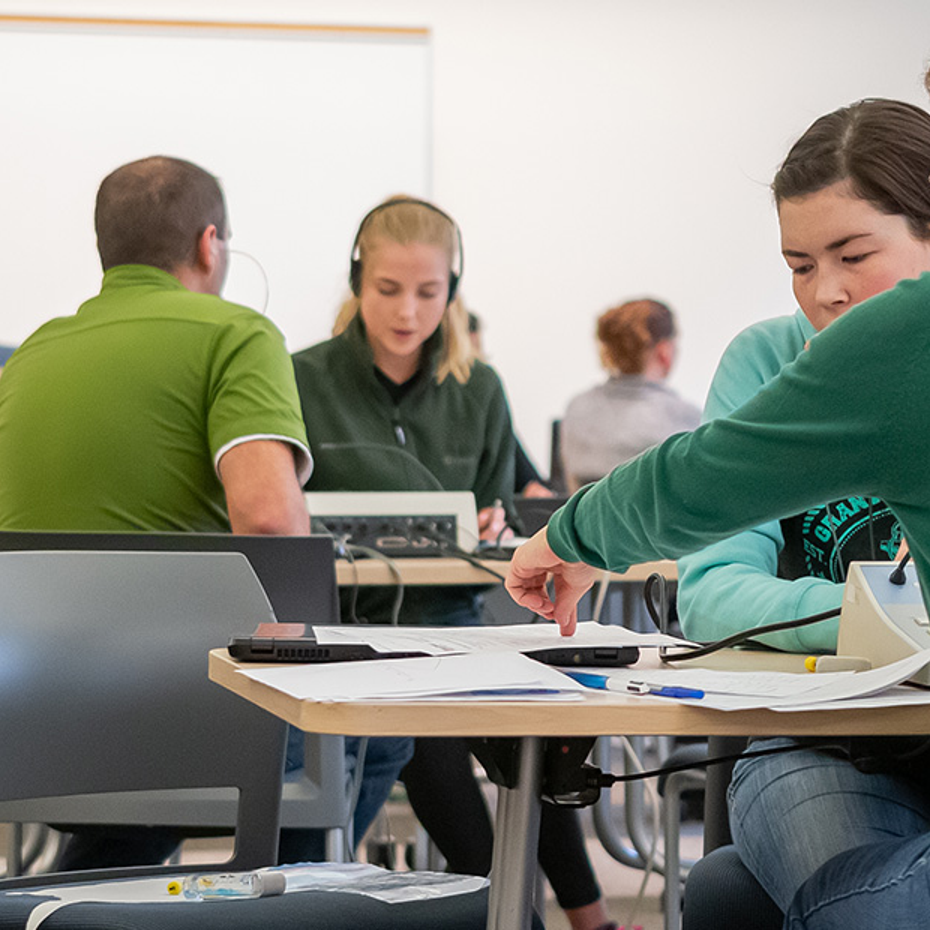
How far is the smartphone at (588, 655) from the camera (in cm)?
633.3
